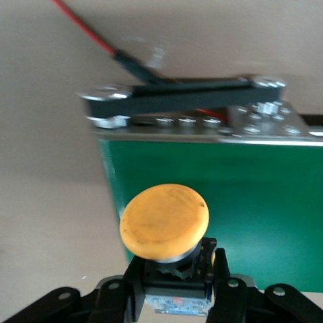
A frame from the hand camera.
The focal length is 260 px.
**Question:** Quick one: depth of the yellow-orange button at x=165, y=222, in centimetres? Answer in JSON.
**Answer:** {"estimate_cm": 11.0}

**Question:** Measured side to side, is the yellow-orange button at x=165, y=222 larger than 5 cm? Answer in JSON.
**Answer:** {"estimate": false}

